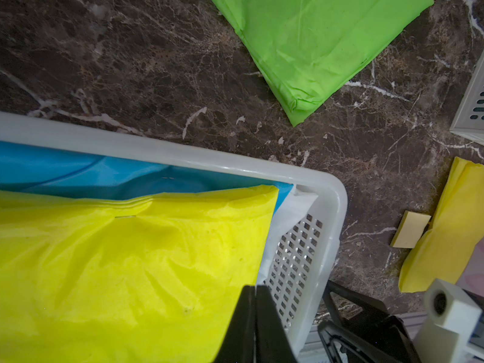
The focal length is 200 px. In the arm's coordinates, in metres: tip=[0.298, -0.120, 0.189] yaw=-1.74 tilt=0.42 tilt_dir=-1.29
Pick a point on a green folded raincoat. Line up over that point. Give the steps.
Green folded raincoat: pixel (311, 47)
Spot straight below the gripper: (219, 218)
Offset right in the image ≈ 0.122 m
Offset up in the image ≈ 0.144 m
Image right, in the arm's axes = (cos(yaw), sin(yaw)) = (cos(-1.74), sin(-1.74)) = (-0.168, -0.986)
Image up, in the arm's axes = (-sin(yaw), cos(yaw)) = (0.986, -0.168)
Move = offset right × image right + offset up × image up = 0.122 × (-0.168, -0.986) + 0.144 × (0.986, -0.168) = (0.121, -0.144) m
New position = tip + move = (0.298, -0.120) + (0.121, -0.144) = (0.419, -0.264) m
Length of the move = √(0.121² + (-0.144)²) = 0.188 m
Already lined up (within 0.02 m)? 0.188 ≥ 0.02, so no
